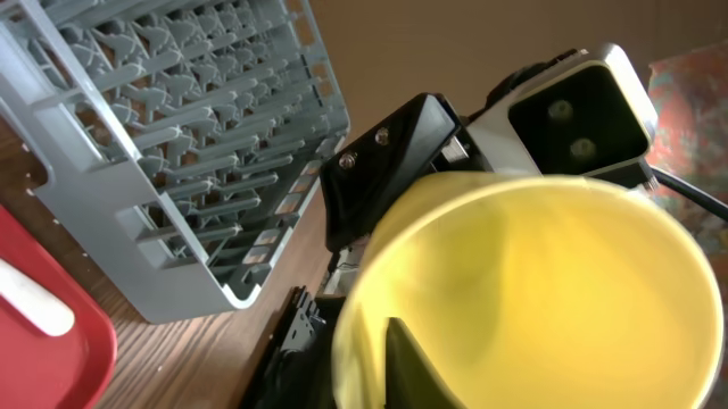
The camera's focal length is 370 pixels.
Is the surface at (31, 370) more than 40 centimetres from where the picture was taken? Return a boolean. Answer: false
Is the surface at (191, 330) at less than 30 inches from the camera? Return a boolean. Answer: true
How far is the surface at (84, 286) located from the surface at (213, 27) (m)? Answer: roughly 0.358 metres
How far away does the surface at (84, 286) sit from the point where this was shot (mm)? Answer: roughly 303 millimetres
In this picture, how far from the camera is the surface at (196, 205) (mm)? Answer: roughly 399 millimetres
